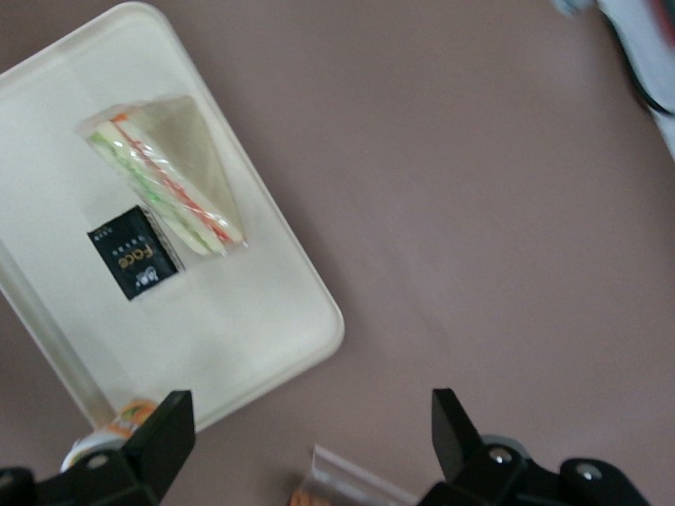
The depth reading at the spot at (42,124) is 38.4 cm.
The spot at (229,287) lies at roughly 39.9 cm from the camera.
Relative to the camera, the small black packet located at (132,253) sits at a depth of 36.6 cm.
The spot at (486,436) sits 41.5 cm from the camera.
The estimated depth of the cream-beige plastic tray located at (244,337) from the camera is 40.2 cm.
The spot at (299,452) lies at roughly 41.2 cm from the camera.
